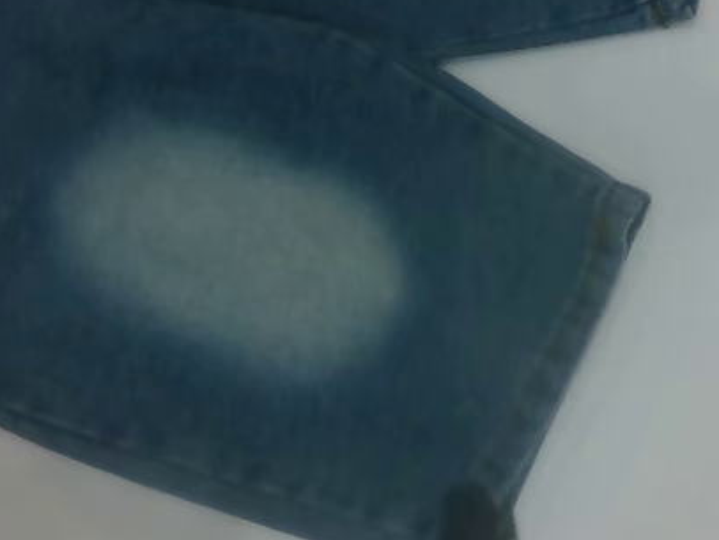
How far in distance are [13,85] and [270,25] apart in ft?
0.43

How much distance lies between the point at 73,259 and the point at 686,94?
0.29 meters

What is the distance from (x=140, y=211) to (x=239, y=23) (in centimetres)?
10.4

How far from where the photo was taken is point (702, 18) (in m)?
0.50

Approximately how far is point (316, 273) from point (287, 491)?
0.10 metres

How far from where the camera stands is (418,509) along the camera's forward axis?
1.470 feet

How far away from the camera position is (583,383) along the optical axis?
0.45 metres

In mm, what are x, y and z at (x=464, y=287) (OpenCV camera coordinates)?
(47, 8, 476)

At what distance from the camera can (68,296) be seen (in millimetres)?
505

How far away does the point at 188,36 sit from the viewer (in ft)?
1.74

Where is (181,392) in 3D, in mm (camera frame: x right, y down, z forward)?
(-80, 55, 483)

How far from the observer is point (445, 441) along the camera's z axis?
0.46 m

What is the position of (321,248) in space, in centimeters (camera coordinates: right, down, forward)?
(-1.7, -1.0, 49.3)

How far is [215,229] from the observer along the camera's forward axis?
50.4 centimetres

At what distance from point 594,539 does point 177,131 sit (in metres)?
0.27

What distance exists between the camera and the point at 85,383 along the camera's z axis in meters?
0.49

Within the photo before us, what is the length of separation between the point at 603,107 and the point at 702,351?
0.12m

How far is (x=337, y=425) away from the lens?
0.47 metres
